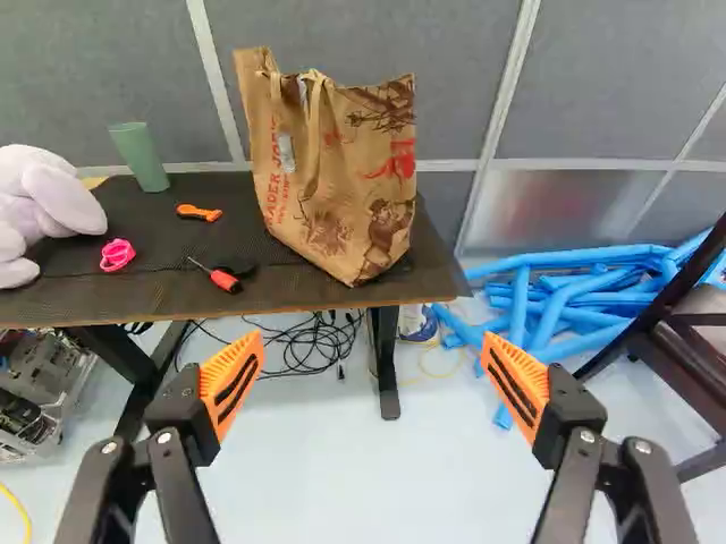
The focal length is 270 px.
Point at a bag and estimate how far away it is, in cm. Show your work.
Pixel: (334, 158)
Endpoints: (324, 74), (328, 272)
Apparent size = sqrt((328 - 324)**2 + (272 - 74)**2) = 198 px
Real size ~ 30.2 cm
Depth = focal length * real size / apparent size = 270 * 30.2 / 198 = 41.2 cm
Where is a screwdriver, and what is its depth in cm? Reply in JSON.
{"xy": [220, 278], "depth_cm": 49.4}
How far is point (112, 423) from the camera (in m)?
0.898
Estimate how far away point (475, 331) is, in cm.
110.9
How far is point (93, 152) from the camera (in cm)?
85.0
